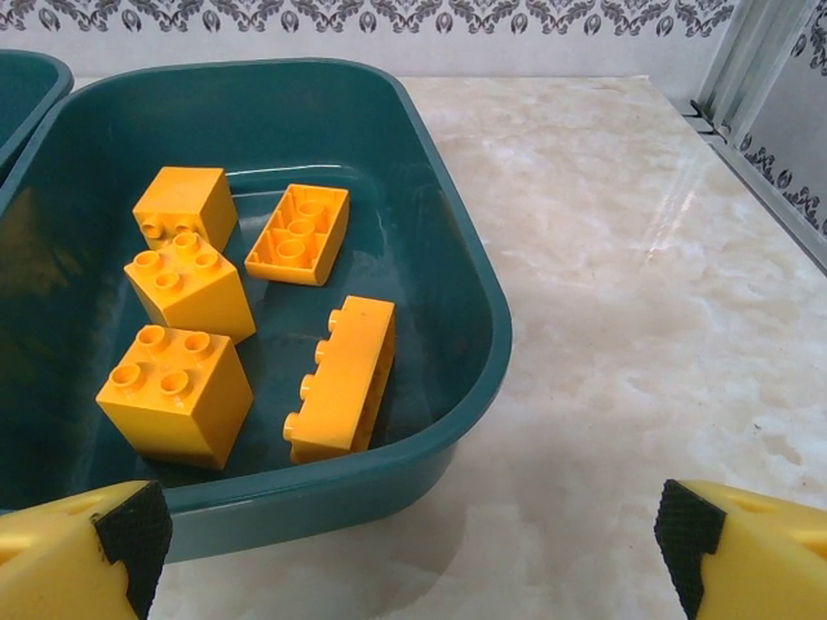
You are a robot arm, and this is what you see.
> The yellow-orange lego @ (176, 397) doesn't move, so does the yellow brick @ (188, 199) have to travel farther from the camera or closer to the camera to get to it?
closer
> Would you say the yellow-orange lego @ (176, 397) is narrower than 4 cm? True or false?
False
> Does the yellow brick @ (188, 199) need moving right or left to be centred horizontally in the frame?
right
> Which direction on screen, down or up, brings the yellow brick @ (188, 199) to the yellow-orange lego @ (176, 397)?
down
